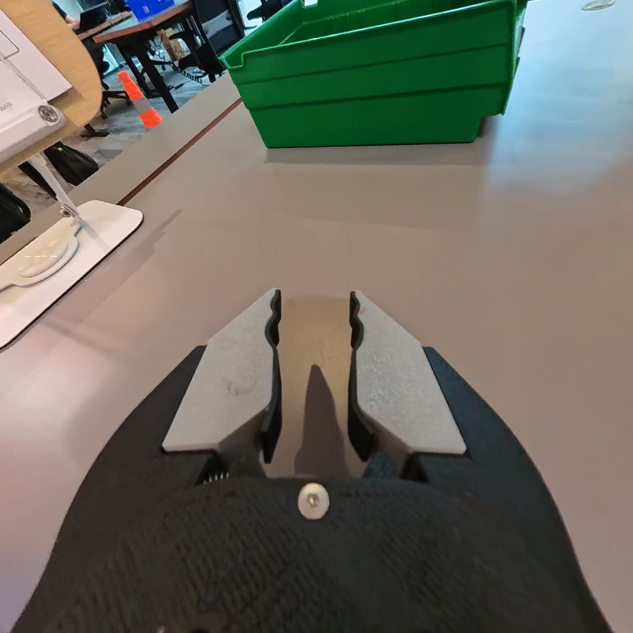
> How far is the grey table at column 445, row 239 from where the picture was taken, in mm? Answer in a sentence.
The grey table at column 445, row 239 has a depth from the camera of 217 mm.
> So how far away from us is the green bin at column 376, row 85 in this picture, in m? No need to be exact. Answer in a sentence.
The green bin at column 376, row 85 sits 0.26 m from the camera.
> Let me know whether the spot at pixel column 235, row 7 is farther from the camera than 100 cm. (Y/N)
Y.
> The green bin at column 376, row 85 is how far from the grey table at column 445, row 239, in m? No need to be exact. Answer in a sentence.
The distance of the grey table at column 445, row 239 from the green bin at column 376, row 85 is about 0.18 m.
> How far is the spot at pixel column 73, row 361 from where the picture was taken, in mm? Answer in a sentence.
From where the picture was taken, the spot at pixel column 73, row 361 is about 240 mm away.
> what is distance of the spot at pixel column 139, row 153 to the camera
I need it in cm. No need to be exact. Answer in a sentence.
Seen from the camera, the spot at pixel column 139, row 153 lies at a depth of 48 cm.
